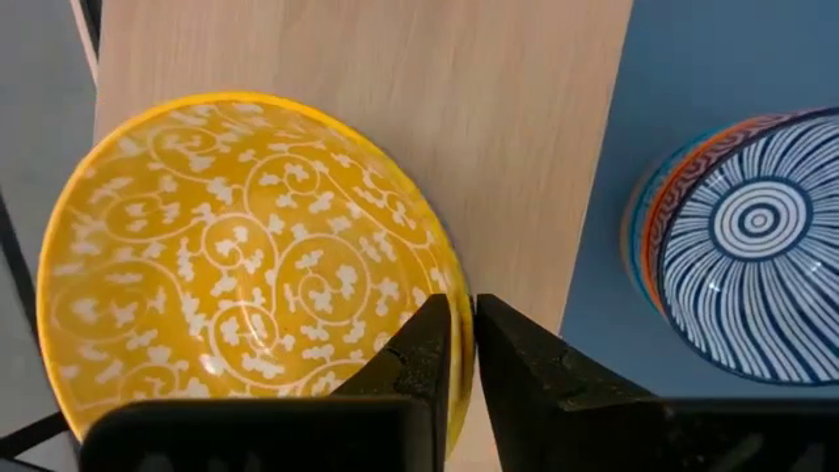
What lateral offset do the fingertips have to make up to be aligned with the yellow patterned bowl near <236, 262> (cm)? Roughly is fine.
Maybe 7 centimeters to the left.
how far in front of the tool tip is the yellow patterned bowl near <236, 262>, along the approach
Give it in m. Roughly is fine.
Still 0.04 meters.
